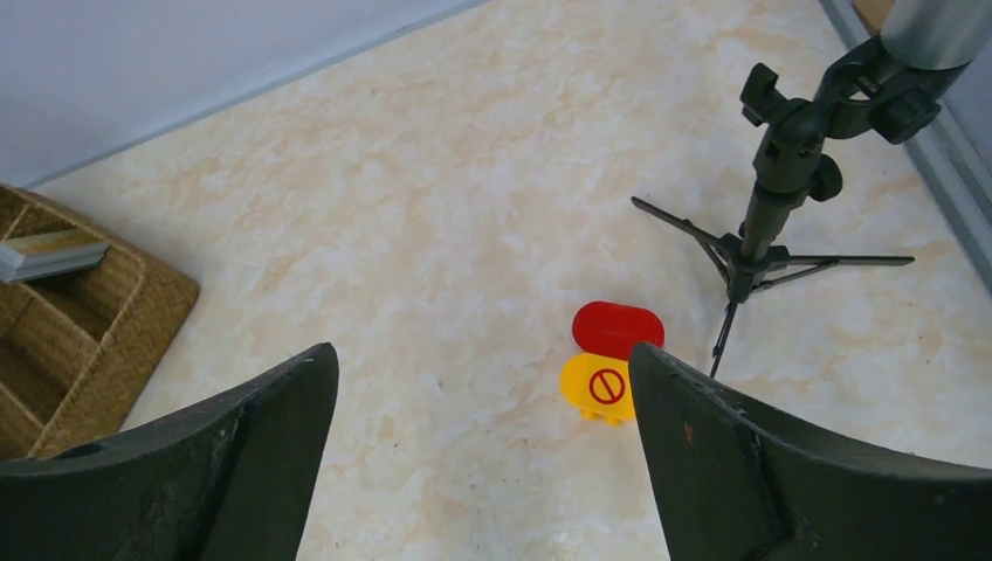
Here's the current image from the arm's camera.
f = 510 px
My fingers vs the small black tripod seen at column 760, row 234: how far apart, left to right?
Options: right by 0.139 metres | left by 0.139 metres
right by 0.139 metres
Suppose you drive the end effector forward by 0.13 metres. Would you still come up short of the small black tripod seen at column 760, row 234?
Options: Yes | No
No
